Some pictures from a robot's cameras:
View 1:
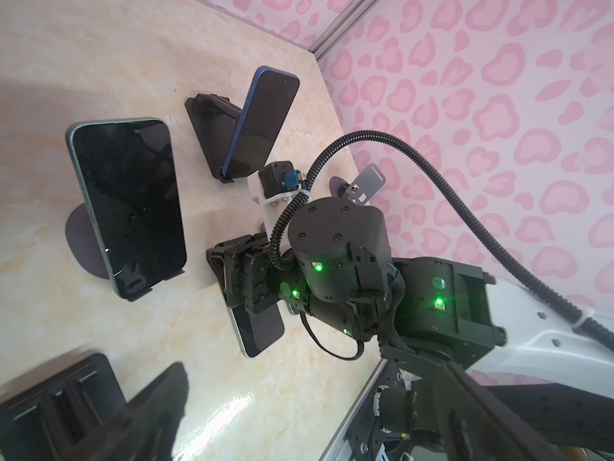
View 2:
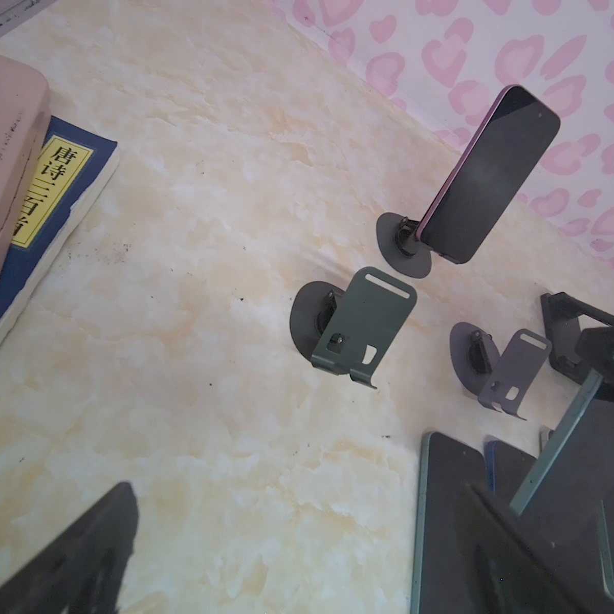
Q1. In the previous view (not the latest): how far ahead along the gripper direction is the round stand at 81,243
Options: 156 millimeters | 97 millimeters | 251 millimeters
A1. 156 millimeters

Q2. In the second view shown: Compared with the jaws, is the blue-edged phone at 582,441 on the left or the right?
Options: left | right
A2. right

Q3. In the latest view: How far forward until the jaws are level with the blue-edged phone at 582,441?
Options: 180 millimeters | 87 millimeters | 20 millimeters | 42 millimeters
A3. 87 millimeters

